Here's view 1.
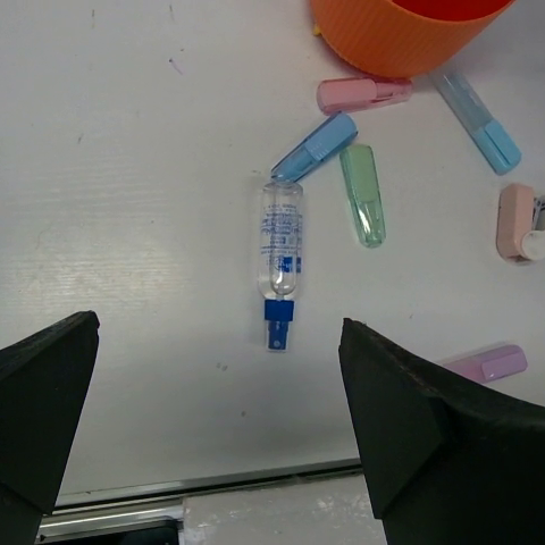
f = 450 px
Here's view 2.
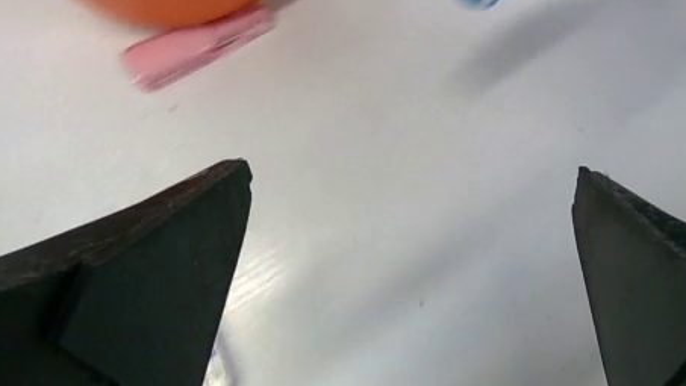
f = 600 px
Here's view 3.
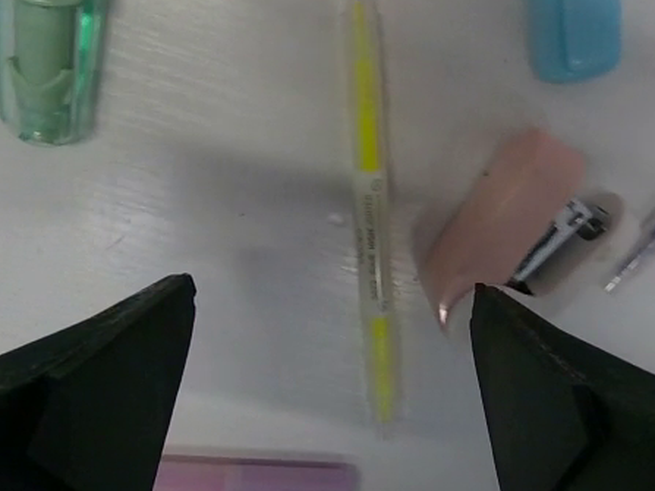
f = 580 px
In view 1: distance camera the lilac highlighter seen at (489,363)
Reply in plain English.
The depth of the lilac highlighter seen at (489,363) is 36.7 centimeters.
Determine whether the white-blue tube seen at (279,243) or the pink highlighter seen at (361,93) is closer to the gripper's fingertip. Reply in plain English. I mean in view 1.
Between the white-blue tube seen at (279,243) and the pink highlighter seen at (361,93), my fingertips are closest to the white-blue tube.
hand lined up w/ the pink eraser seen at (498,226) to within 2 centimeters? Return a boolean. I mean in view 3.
False
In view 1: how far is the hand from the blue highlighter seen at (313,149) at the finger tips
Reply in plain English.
Distance from the fingertips to the blue highlighter seen at (313,149): 25.4 centimeters.
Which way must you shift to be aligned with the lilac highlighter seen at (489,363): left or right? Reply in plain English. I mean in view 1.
The side of the gripper that the lilac highlighter seen at (489,363) is on is the right.
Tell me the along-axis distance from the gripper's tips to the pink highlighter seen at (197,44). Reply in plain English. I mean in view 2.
Measured along the approach axis, the fingertips are short of the pink highlighter seen at (197,44) by 16.1 centimeters.
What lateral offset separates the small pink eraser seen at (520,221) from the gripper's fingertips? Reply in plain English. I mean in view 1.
Measured left/right from the fingertips, the small pink eraser seen at (520,221) sits 24.4 centimeters to the right.
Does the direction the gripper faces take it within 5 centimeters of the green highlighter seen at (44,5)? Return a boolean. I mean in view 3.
False
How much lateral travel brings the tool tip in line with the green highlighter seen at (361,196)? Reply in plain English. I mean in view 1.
Measured left/right from the fingertips, the green highlighter seen at (361,196) sits 10.9 centimeters to the right.
